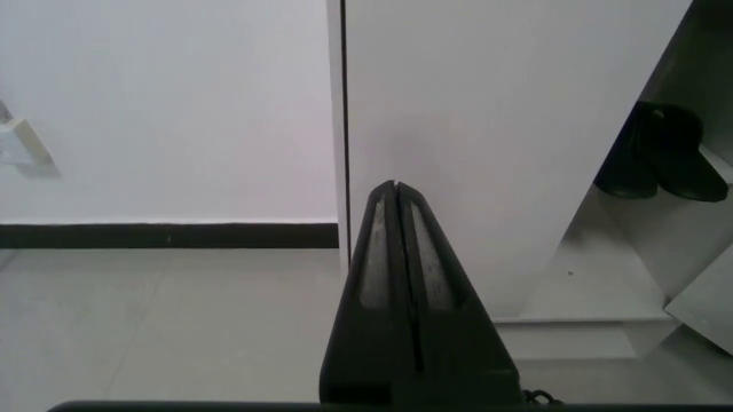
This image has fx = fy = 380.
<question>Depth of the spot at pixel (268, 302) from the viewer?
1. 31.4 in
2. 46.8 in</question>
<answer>1</answer>
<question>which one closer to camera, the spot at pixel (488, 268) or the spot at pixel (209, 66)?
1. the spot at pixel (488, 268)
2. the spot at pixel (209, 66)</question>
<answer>1</answer>
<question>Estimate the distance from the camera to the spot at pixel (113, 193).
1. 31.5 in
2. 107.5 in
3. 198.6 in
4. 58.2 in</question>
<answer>1</answer>
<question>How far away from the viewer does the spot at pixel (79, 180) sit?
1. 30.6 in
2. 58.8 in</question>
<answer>1</answer>
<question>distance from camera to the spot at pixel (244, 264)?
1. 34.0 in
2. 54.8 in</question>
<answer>1</answer>
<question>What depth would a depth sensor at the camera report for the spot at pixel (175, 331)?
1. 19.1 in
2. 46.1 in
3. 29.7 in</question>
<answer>3</answer>
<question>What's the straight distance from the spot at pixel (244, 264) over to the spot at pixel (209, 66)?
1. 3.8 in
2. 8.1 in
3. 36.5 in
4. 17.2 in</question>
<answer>4</answer>
